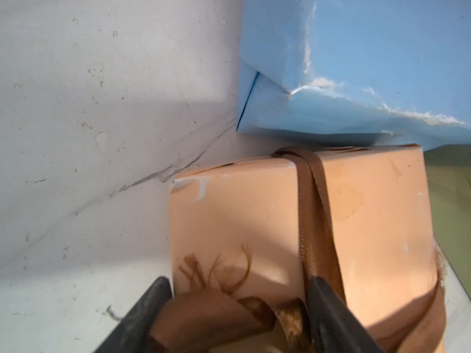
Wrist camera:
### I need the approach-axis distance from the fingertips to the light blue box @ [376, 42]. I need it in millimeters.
Looks like 44 millimeters.

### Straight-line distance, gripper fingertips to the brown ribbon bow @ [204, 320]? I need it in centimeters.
About 2 centimeters.

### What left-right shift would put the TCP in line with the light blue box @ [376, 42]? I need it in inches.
Roughly 2 inches to the right.

